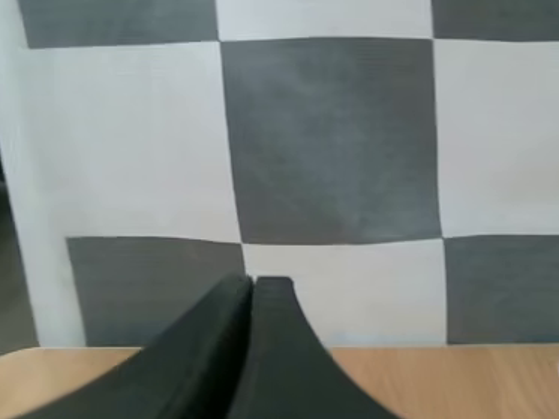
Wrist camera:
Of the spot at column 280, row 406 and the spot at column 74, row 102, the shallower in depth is the spot at column 280, row 406.
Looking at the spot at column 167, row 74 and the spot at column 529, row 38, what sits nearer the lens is the spot at column 529, row 38.
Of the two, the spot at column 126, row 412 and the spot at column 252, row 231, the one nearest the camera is the spot at column 126, row 412.
